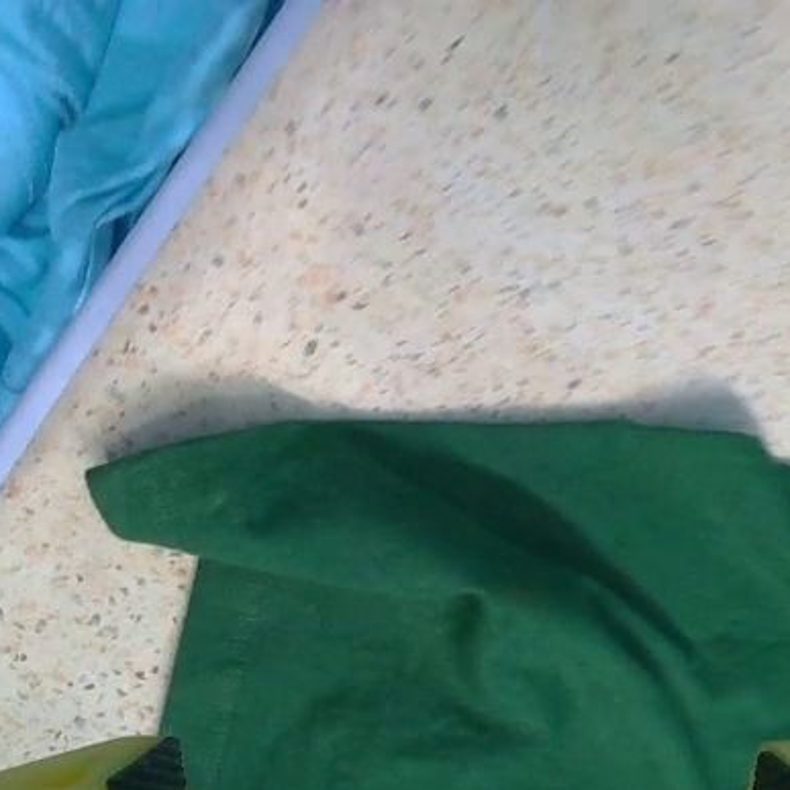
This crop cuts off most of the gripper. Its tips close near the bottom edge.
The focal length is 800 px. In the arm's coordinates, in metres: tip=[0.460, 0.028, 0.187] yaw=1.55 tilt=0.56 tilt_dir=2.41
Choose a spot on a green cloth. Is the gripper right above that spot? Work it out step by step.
Green cloth: pixel (488, 664)
Going straight down, the gripper lands at: (264, 573)
Error right in the picture ≈ 0.078 m
Error up in the picture ≈ -0.037 m
Picture right, in the arm's axes = (cos(yaw), sin(yaw)) = (cos(1.55), sin(1.55)) = (0.021, 1.000)
Picture up, in the arm's axes = (-sin(yaw), cos(yaw)) = (-1.000, 0.021)
Move = error right * picture right + error up * picture up = 0.078 * (0.021, 1.000) + (-0.037) * (-1.000, 0.021) = (0.039, 0.077) m
Target = tip + move = (0.460, 0.028) + (0.039, 0.077) = (0.499, 0.105) m
Distance to move = sqrt(0.039^2 + 0.077^2) = 0.086 m
Lined up (within 0.02 m)? 0.086 >= 0.02, so no
